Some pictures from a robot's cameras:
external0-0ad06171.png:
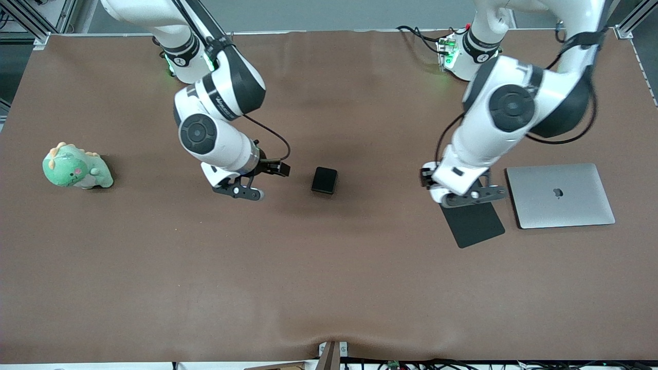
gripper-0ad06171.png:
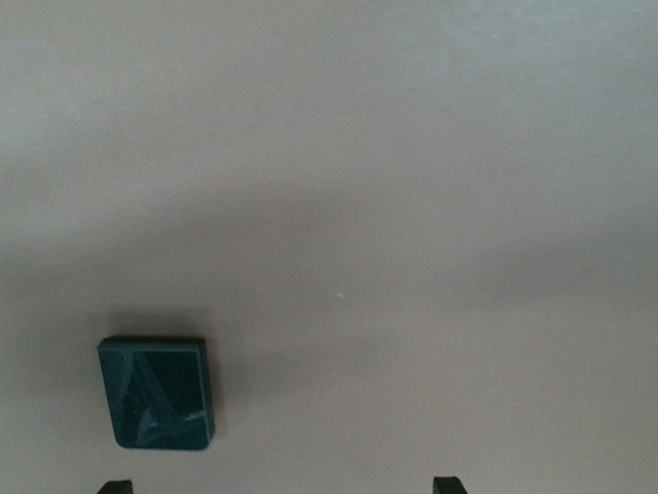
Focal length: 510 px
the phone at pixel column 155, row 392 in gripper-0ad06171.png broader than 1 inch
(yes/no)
yes

